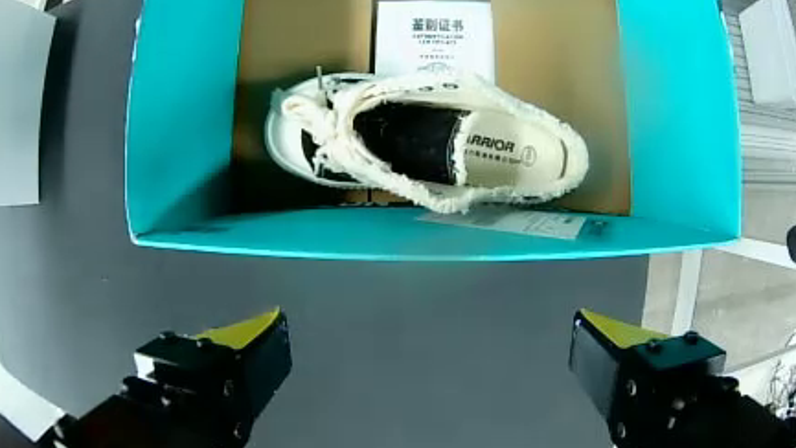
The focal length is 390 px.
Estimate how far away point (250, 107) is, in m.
0.339
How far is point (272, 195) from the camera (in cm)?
34.0
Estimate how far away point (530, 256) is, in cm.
19.5
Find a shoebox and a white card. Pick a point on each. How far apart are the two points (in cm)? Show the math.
Shoebox: pixel (609, 39), depth ≈ 34.0 cm
White card: pixel (421, 35), depth ≈ 34.5 cm
Difference across the image ≈ 18.7 cm
Depth difference = 34.5 - 34.0 = 0.5 cm
Total distance = √(difference across the image² + depth difference²) = √(18.7² + 0.5²) = 18.7 cm
